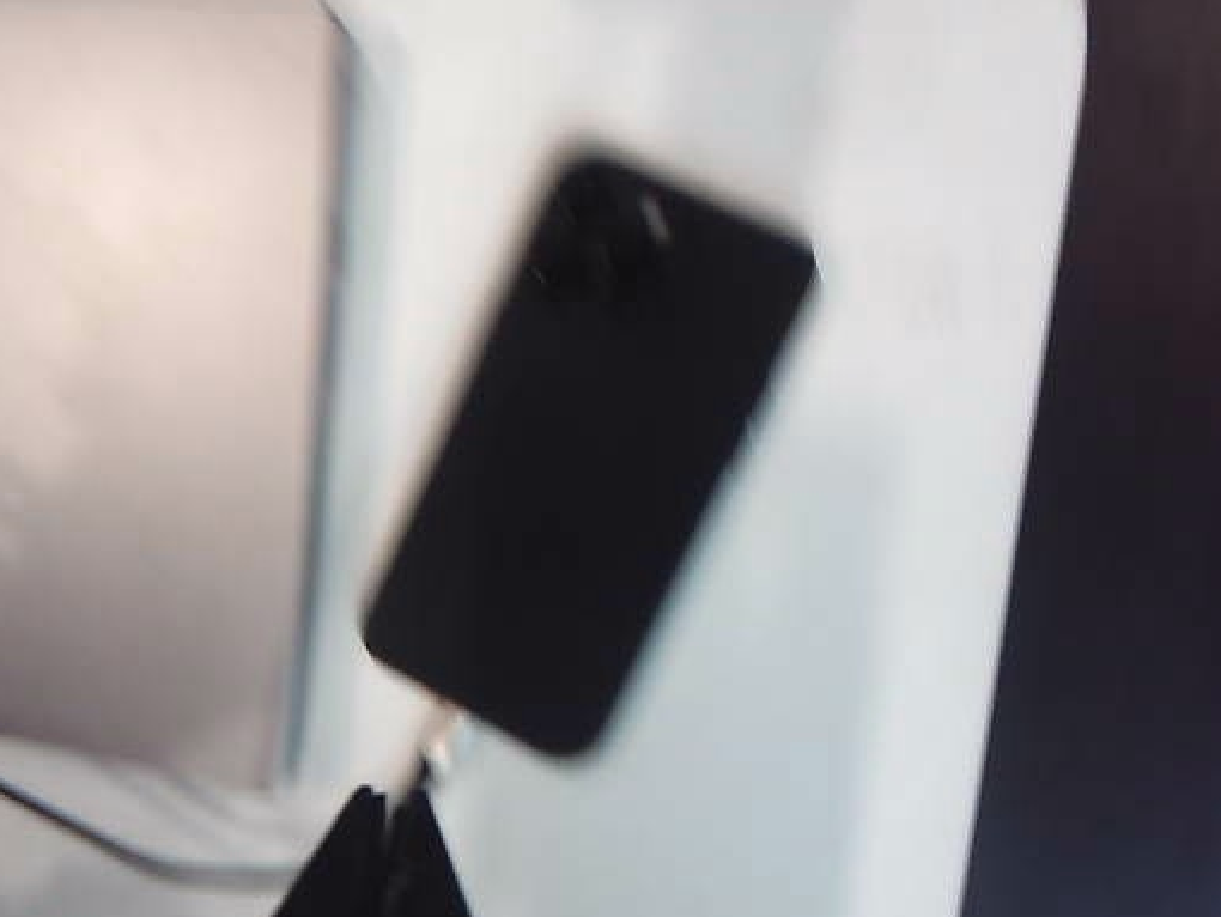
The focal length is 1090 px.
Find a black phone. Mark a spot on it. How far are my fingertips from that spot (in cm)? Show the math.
Where the fingertips would meet: at (395, 836), depth: about 9.6 cm
Black phone: at (614, 391), depth: about 29.6 cm
Forward = object depth - fingertip depth = 29.6 - 9.6 = 20.0 cm
Right of the fingertips: about 4.1 cm
Down from the fingertips: about -4.3 cm
Total distance = sqrt(forward^2 + right^2 + down^2) = sqrt(20.0^2 + 4.1^2 + (-4.3)^2) = 20.9 cm
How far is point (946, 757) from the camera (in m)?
0.298
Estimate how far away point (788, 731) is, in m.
0.308
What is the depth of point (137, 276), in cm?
31.8
